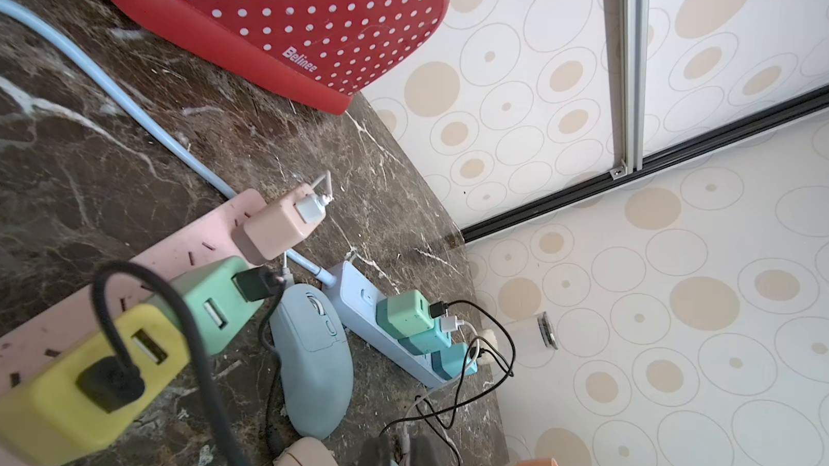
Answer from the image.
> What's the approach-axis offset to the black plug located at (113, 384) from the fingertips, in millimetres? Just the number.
7
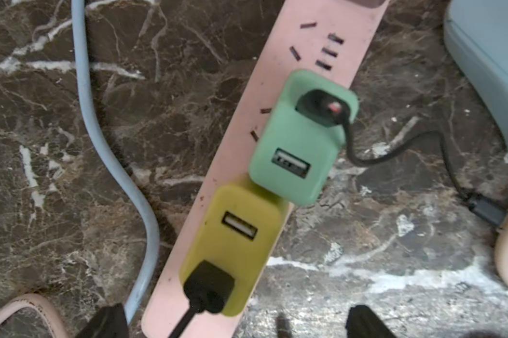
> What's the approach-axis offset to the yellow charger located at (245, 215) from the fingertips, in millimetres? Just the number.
25
